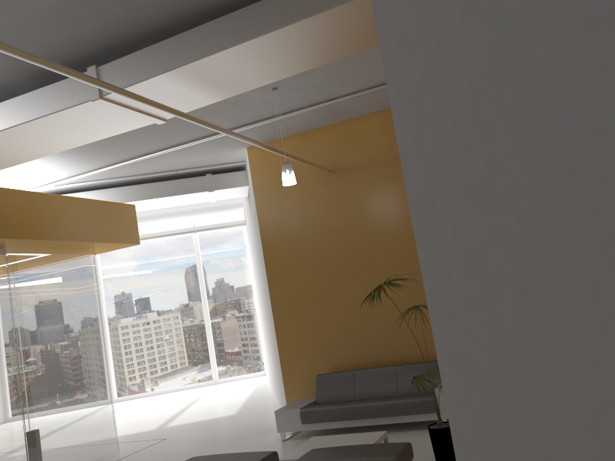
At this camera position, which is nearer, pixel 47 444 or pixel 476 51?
pixel 476 51

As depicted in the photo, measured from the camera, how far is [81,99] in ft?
19.0

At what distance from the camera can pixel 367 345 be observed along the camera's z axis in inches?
359

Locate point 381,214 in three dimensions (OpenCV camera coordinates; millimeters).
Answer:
(1112, -247, 9117)

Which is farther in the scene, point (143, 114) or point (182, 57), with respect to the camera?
point (143, 114)

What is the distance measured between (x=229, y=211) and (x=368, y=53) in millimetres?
9410

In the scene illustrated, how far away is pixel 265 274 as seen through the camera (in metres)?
10.0

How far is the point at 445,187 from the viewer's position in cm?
152

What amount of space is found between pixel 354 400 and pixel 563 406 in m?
7.79

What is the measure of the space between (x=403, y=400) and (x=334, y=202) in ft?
10.5

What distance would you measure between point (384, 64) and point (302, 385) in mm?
8159

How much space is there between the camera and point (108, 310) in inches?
679

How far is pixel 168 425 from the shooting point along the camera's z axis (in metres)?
11.5

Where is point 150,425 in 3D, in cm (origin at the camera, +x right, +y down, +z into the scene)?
(-303, 378, 1182)

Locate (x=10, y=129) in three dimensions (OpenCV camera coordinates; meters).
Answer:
(-2.99, -1.02, 6.18)

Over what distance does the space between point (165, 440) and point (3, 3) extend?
7.35 m

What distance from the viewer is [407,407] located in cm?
773

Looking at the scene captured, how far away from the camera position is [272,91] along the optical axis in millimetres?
7671

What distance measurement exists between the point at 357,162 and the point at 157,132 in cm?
298

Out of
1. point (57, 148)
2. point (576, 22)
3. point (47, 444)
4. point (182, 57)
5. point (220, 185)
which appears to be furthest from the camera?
point (220, 185)

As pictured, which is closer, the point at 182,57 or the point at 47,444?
the point at 182,57

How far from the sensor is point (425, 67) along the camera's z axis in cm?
154

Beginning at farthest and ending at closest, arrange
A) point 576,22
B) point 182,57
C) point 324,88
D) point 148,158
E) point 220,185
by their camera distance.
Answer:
point 220,185 > point 148,158 > point 324,88 > point 182,57 > point 576,22
